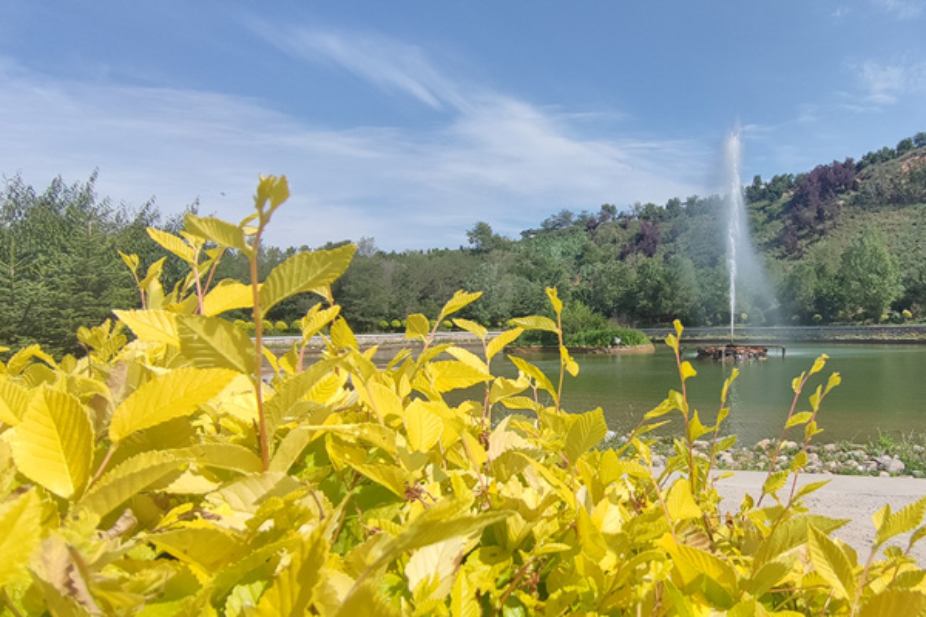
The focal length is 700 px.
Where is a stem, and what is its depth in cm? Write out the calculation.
Position in the image: (258, 350)
Endpoints: (261, 221), (264, 468)
Size in pixels = √((264 − 261)² + (468 − 221)²) = 247 px
True size ≈ 12.5 cm
Depth = focal length × true size / size in pixels = 700 × 12.5 / 247 = 35.4 cm
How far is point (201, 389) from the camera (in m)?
0.35
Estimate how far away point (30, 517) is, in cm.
32.6
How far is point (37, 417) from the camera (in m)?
0.34
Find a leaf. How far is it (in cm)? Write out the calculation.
Position in the image: (167, 398)
Endpoints: (110, 426), (232, 370)
Size in pixels = √((232 − 110)² + (426 − 370)²) = 134 px
True size ≈ 6.6 cm
Depth = focal length × true size / size in pixels = 700 × 6.6 / 134 = 34.5 cm
